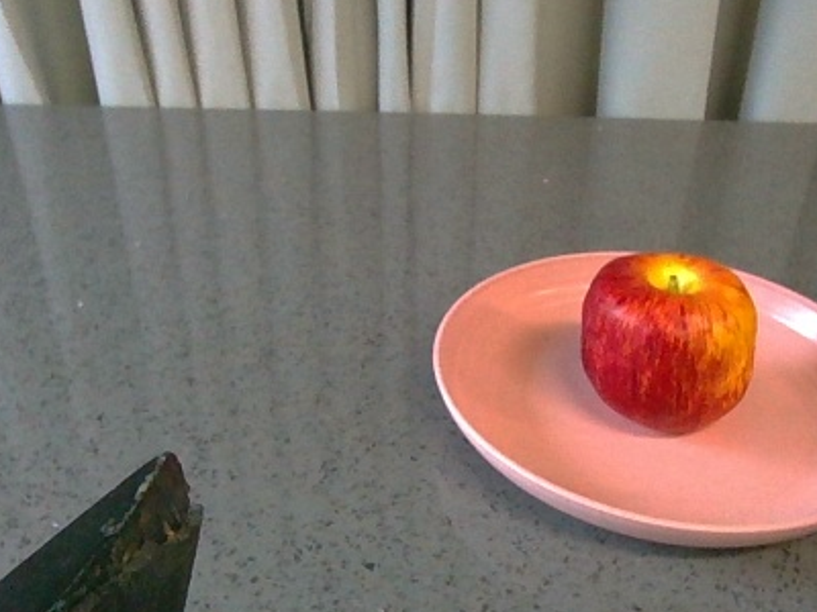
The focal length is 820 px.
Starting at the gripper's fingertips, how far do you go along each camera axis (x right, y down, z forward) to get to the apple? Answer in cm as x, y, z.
(7.5, -0.6, 20.2)
